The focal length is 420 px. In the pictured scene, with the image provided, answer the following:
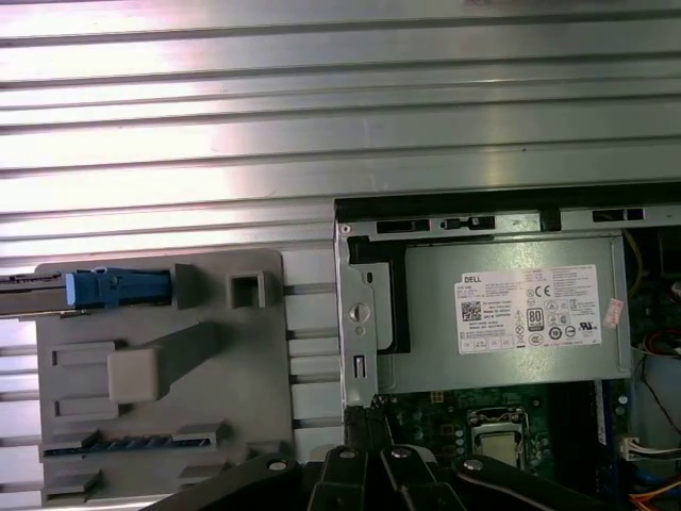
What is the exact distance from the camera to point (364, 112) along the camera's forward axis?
382 millimetres

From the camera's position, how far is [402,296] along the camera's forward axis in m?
0.210

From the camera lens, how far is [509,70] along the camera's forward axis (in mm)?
385

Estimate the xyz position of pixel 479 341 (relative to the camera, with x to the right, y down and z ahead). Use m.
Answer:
(0.074, 0.042, 0.221)

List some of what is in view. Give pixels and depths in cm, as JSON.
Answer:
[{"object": "holder", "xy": [246, 405], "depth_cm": 36.7}, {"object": "tabletop", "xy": [320, 106], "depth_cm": 38.1}, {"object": "disk", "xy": [101, 289], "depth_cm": 23.3}, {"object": "grey box", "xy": [502, 357], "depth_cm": 22.2}]

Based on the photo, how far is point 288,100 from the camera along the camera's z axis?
1.248 ft

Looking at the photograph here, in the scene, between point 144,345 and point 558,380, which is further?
point 144,345

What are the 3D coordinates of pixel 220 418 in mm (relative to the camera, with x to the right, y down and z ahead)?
(-103, 137, 366)

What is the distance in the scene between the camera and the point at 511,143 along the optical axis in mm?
384

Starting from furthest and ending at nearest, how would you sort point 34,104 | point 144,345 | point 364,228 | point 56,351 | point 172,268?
point 34,104 → point 56,351 → point 172,268 → point 144,345 → point 364,228

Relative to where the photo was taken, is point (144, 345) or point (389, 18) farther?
point (389, 18)

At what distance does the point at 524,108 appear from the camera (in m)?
0.385

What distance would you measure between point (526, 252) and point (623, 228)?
5.0 centimetres

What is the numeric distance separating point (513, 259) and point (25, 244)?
0.405 meters

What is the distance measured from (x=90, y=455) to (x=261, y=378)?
160 millimetres

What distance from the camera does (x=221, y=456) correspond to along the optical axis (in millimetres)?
363

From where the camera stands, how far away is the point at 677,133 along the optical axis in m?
0.386

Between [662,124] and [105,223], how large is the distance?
0.517 metres
